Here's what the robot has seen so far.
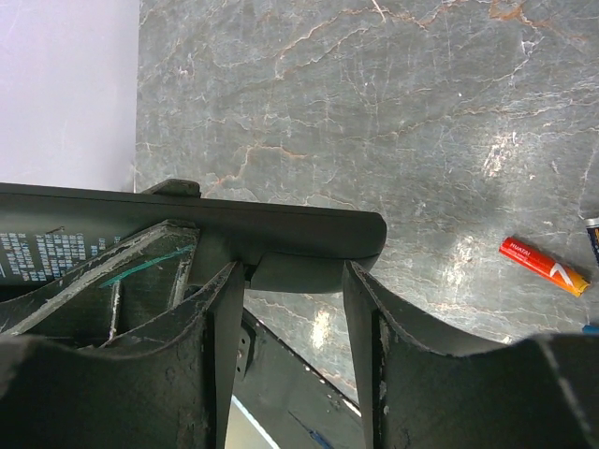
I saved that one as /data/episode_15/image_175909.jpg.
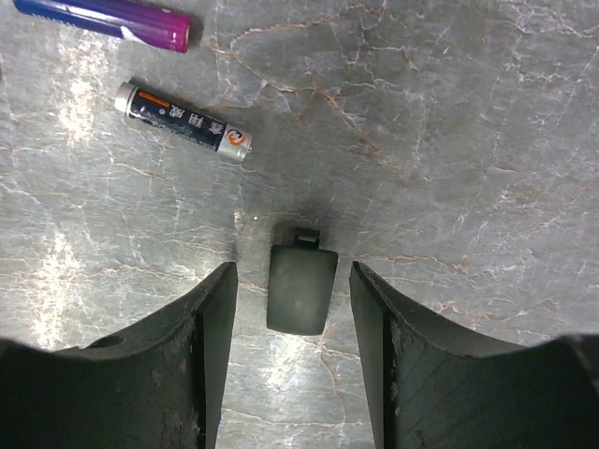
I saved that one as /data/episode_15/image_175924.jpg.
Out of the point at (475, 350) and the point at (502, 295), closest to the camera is the point at (475, 350).
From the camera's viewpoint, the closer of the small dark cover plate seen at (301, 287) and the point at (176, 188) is the point at (176, 188).
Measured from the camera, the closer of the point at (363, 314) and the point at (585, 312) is the point at (363, 314).
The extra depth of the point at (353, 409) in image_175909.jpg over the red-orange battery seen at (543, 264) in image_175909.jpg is 4.7 inches.
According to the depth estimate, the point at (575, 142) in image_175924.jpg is 5.7 inches from the camera.
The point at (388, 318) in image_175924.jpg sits 3.5 inches from the camera.
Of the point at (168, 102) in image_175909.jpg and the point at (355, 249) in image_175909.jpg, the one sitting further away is the point at (168, 102) in image_175909.jpg.
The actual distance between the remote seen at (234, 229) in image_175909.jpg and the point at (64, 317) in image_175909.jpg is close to 3.0 inches.
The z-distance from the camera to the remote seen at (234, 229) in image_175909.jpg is 5.5 inches.
